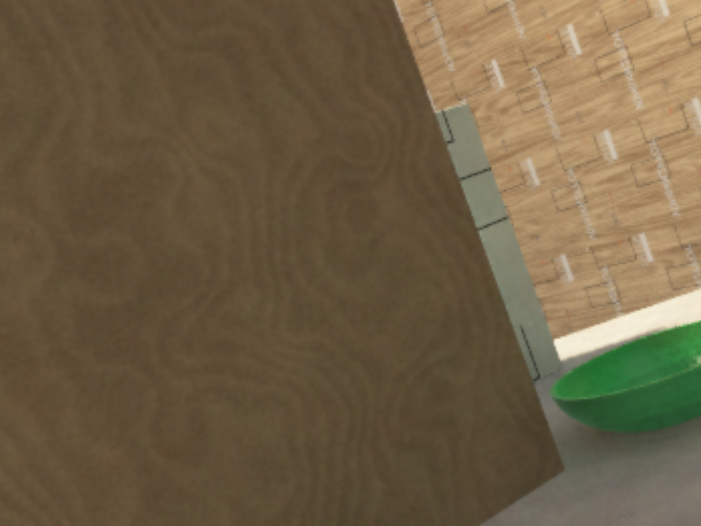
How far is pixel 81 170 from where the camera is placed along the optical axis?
45.0 centimetres

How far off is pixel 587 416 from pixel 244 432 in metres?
0.183

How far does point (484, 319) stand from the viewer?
53.8 cm

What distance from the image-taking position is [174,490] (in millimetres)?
447

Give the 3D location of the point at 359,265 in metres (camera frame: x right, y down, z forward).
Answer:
(0.005, 0.001, 0.506)

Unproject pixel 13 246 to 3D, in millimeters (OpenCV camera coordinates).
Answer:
(-123, -6, 432)

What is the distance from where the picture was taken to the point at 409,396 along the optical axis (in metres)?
0.509

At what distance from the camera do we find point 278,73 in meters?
0.501

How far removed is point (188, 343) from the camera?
46.0 centimetres

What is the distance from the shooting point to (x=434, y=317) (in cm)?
52.3

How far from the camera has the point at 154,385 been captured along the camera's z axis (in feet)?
1.476
